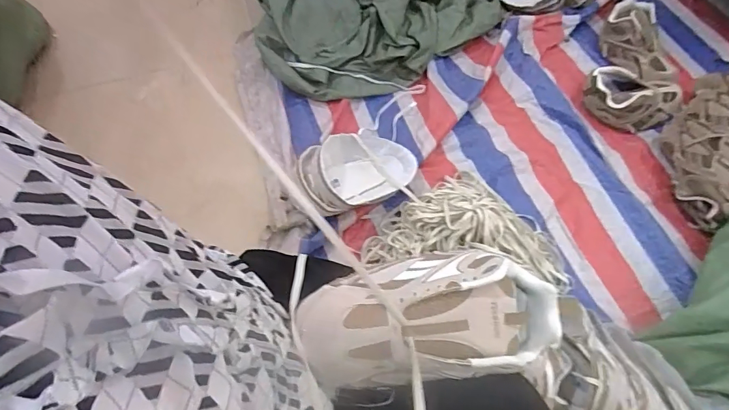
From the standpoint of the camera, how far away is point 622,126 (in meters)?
1.019

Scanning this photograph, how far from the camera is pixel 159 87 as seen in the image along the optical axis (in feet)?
3.987

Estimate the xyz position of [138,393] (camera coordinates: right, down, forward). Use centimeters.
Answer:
(-11.2, 9.4, 21.3)

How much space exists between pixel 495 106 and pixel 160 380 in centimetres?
100.9

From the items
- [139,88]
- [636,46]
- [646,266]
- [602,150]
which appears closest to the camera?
[646,266]

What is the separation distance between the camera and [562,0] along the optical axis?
1.193 meters

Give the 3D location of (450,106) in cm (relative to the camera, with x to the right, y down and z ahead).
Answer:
(20.9, -24.1, 104.4)

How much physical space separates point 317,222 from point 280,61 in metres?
0.467

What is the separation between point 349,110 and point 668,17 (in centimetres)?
94.9

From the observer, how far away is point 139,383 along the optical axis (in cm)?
21.6

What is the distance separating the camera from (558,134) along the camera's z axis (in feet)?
3.406

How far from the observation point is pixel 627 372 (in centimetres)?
67.6

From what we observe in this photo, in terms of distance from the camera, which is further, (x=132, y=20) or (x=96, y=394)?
(x=132, y=20)

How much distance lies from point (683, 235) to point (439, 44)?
70.9 cm

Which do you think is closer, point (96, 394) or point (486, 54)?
point (96, 394)

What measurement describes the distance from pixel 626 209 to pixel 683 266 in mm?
150

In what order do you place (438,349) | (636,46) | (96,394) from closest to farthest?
1. (96,394)
2. (438,349)
3. (636,46)

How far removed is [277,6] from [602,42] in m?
0.867

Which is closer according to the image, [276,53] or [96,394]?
[96,394]

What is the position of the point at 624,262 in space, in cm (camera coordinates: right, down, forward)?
(53.8, 11.8, 88.7)

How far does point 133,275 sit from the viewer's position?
23.1cm

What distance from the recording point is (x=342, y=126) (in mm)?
1079

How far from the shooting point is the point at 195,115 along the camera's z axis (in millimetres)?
1181
